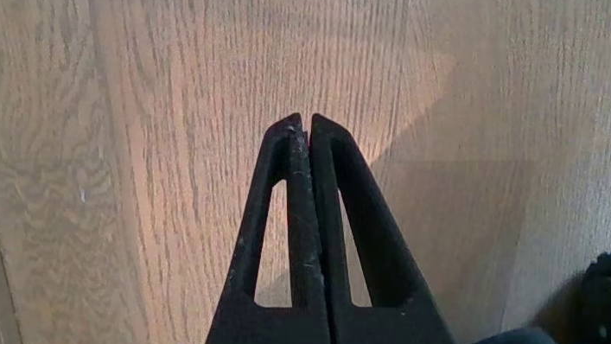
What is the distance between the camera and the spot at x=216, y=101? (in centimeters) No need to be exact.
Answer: Approx. 47 cm
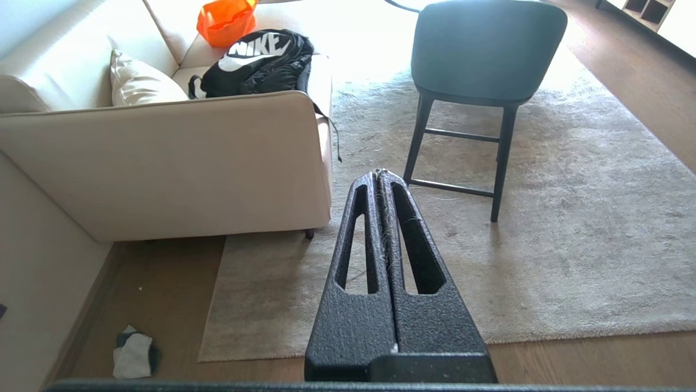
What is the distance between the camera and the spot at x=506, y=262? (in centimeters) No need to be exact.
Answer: Approx. 124 cm
